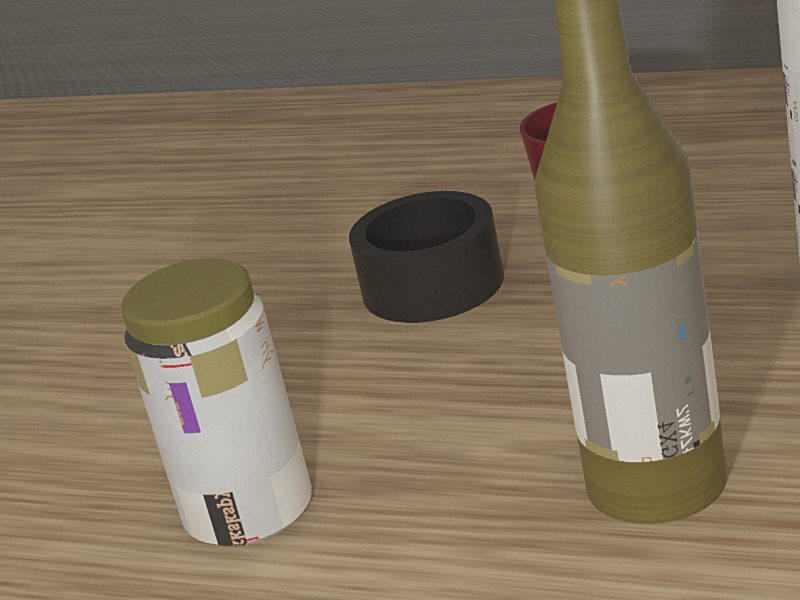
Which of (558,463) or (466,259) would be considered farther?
(466,259)

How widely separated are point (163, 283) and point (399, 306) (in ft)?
0.81

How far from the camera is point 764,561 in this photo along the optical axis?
0.82m

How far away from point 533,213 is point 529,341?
0.595 ft

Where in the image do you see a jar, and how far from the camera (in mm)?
[216,401], 868 mm

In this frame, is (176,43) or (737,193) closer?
(737,193)

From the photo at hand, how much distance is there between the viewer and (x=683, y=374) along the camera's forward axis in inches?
32.56

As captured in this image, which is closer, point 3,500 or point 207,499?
point 207,499

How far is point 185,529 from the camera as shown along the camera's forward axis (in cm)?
93.2

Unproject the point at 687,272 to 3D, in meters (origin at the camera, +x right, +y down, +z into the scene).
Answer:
(0.140, -0.013, 0.807)

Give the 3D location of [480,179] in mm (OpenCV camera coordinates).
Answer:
(62, -93, 1277)

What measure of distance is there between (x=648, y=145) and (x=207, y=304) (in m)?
0.24

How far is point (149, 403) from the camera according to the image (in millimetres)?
885

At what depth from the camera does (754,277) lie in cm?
106.7

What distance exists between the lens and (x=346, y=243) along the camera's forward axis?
1.23 metres

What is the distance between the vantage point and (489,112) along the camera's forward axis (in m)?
1.39

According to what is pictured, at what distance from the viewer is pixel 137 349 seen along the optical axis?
2.846 ft

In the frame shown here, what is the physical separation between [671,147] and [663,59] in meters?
0.62
